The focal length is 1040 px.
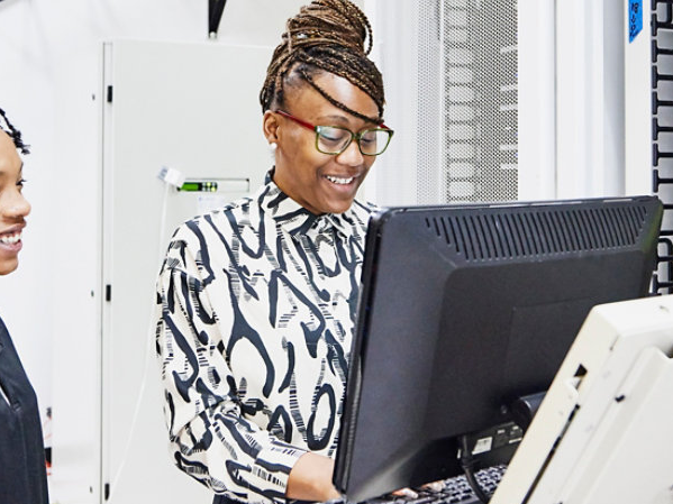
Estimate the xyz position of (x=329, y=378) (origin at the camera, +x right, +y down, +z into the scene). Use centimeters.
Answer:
(-1, 17, 137)

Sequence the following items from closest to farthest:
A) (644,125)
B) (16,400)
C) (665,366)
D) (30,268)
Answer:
(665,366)
(16,400)
(644,125)
(30,268)

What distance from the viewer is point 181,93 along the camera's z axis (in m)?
3.68

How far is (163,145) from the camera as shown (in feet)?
12.0

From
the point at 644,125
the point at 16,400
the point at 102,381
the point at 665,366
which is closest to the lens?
the point at 665,366

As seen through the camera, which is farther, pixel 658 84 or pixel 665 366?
pixel 658 84

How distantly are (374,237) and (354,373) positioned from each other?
127 mm

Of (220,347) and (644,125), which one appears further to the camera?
(644,125)

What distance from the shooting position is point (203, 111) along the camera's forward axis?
3.70 meters

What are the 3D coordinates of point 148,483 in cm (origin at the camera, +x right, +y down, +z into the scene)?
(-68, 84, 371)

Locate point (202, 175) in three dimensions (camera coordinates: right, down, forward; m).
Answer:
(-0.48, -0.27, 3.71)

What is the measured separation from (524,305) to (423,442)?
0.55 feet

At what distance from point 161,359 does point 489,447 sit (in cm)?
52

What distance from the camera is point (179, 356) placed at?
1.36m

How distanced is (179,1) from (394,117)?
2984 millimetres

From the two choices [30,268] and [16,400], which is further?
[30,268]

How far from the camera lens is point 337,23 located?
1.49 metres

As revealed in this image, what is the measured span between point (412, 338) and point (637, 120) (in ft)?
3.39

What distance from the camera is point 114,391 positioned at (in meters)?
3.65

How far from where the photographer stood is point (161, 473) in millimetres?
3730

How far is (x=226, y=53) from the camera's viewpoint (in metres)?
3.72

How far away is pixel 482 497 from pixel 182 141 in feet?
9.17

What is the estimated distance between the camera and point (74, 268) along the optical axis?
13.1 ft
